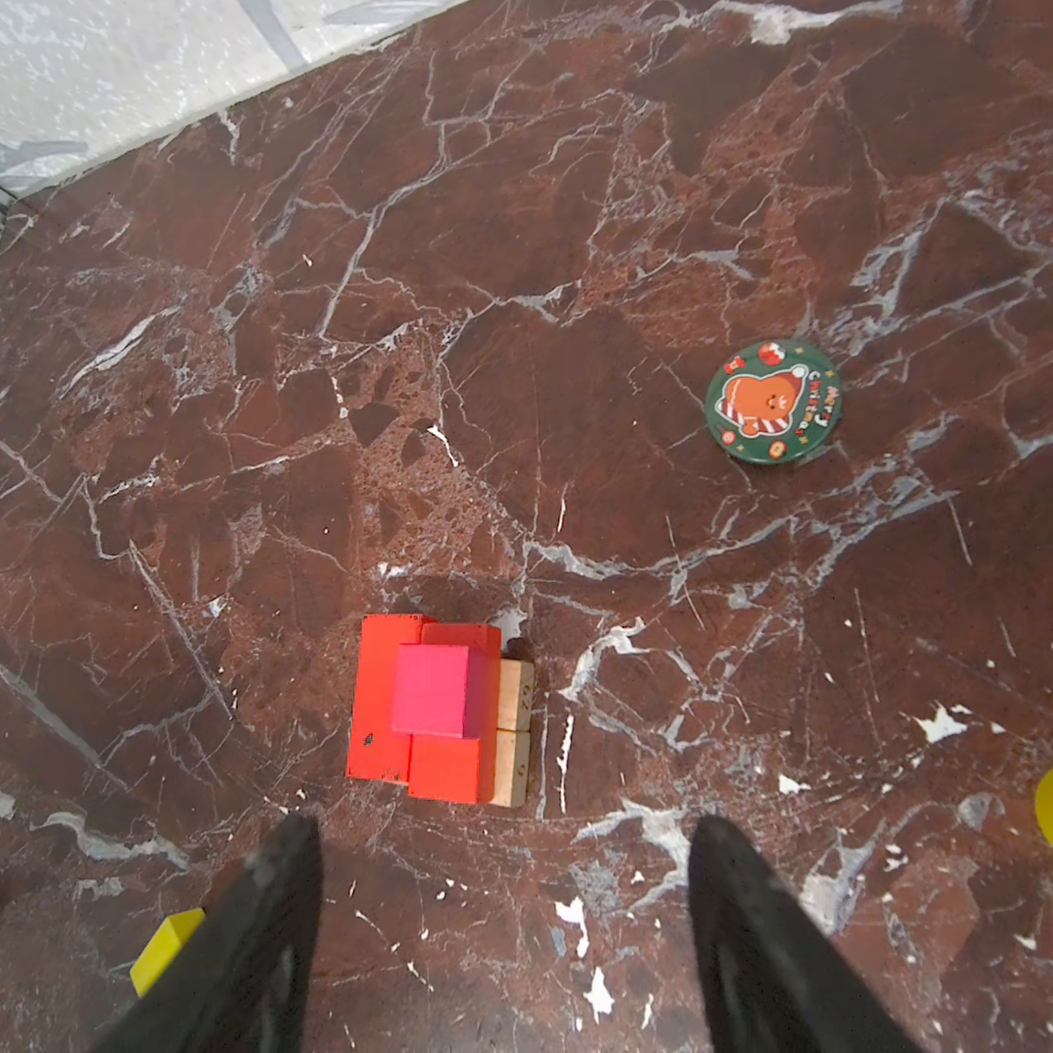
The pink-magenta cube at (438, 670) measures 35 mm across.
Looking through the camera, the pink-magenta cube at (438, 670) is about 243 mm away.
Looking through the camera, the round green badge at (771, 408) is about 255 mm away.
